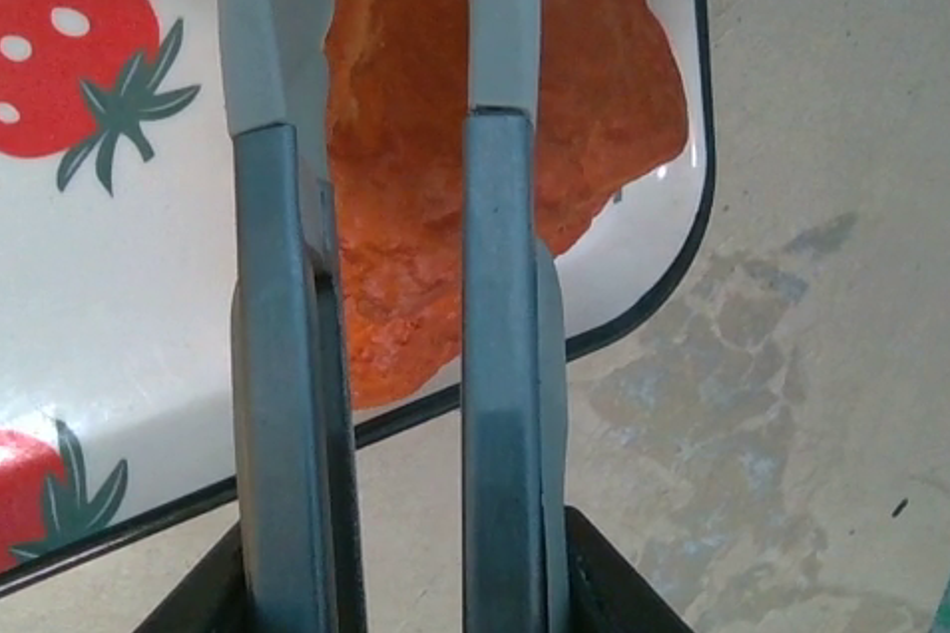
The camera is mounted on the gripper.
> In terms of the image's left and right, which way does the tray near (20, 307) go to reach the reddish-brown roll near (578, 68)? Answer in JSON.
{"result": "right"}
> To drag the tray near (20, 307) across to the reddish-brown roll near (578, 68), does it go up or down in the image? Answer in JSON.
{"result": "up"}
